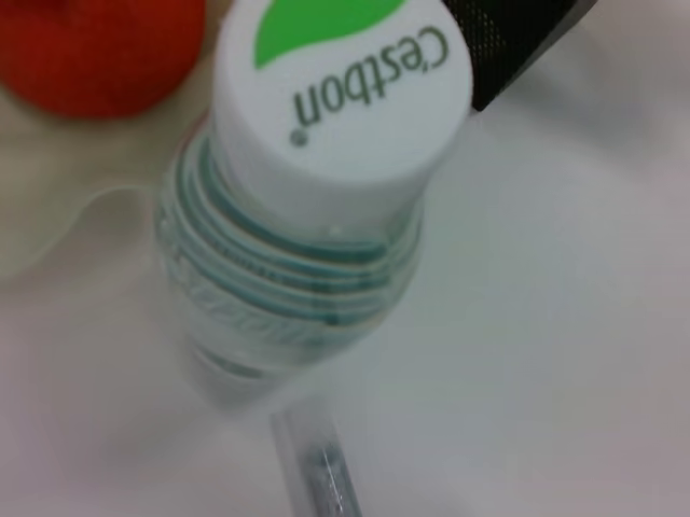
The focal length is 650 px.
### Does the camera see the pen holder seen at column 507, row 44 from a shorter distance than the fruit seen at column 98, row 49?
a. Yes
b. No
b

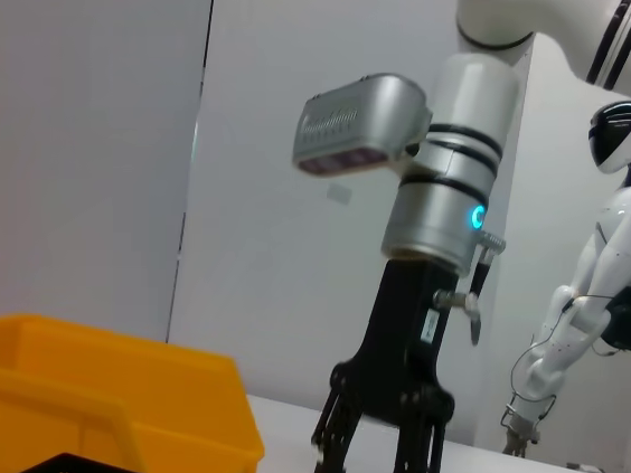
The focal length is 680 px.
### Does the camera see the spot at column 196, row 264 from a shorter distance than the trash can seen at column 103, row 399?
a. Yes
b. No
b

